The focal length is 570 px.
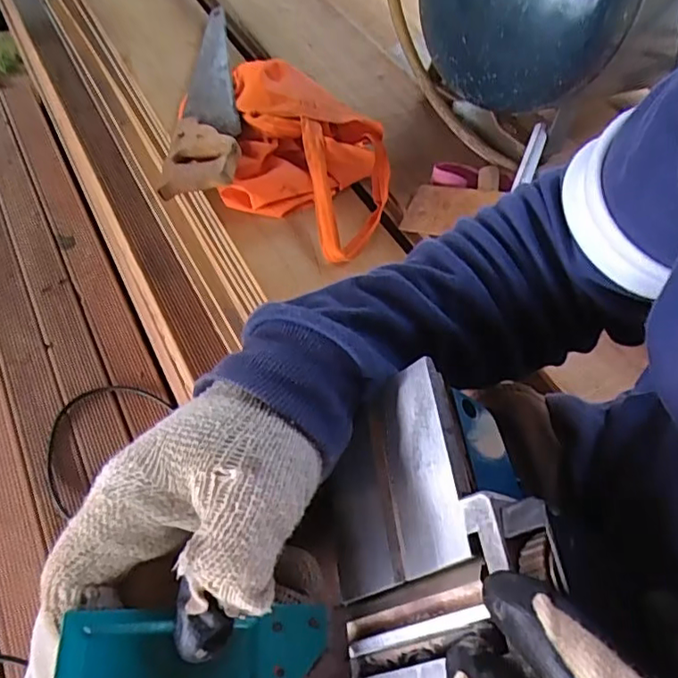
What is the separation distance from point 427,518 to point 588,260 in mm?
171

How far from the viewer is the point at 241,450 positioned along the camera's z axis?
0.220 meters

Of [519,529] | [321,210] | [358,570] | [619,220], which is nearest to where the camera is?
[519,529]

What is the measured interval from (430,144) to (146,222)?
0.482 meters

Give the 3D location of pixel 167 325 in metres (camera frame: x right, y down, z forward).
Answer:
(-0.253, -0.020, 0.834)

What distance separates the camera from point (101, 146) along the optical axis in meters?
1.106

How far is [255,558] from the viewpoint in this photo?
203 mm

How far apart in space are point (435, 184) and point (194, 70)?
481 mm

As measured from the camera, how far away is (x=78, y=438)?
0.834m

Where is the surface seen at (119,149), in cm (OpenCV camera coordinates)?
(-40.8, -35.1, 104.9)

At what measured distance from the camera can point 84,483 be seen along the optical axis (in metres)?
0.786

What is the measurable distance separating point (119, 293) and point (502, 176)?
67.6 centimetres

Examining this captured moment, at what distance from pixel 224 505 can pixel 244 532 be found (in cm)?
1.3

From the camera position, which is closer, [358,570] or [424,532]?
[424,532]

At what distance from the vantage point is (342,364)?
262 mm

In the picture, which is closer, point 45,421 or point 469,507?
point 469,507

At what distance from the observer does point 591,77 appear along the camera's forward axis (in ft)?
2.189

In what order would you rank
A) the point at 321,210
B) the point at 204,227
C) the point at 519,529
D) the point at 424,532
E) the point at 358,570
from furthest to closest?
the point at 204,227 → the point at 321,210 → the point at 358,570 → the point at 424,532 → the point at 519,529

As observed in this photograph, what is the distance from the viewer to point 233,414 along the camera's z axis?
0.761 feet

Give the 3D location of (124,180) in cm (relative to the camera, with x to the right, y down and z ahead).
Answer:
(-38.6, -28.5, 101.9)

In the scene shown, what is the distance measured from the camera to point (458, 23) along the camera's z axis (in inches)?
28.28

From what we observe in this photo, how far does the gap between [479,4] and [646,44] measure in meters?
0.222
